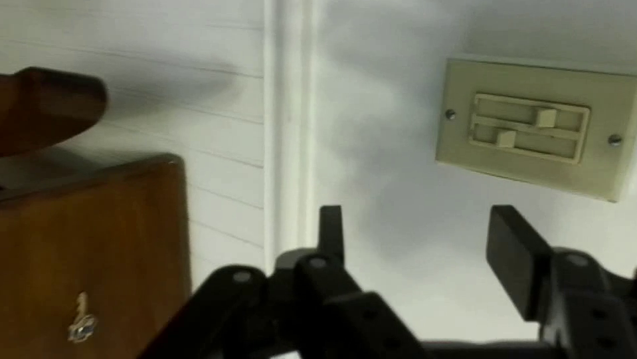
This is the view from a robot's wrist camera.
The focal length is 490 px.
Of the screw seen at (x=615, y=139) and the dark wooden counter seen at (x=69, y=240), the more distant from the viewpoint is the dark wooden counter.
Of the chair rail seen at (x=289, y=100) and the beige plate seen at (x=600, y=167), the more distant from the viewpoint is the chair rail.
Of the spot at pixel (x=418, y=141) and the wooden chair seen at (x=22, y=109), the more distant from the viewpoint is the spot at pixel (x=418, y=141).
Of the spot at pixel (x=466, y=85) and the spot at pixel (x=101, y=142), the more distant from the viewpoint is the spot at pixel (x=101, y=142).
Of the spot at pixel (x=323, y=282) and the light switch seen at (x=542, y=128), the more distant from the viewpoint is the light switch seen at (x=542, y=128).
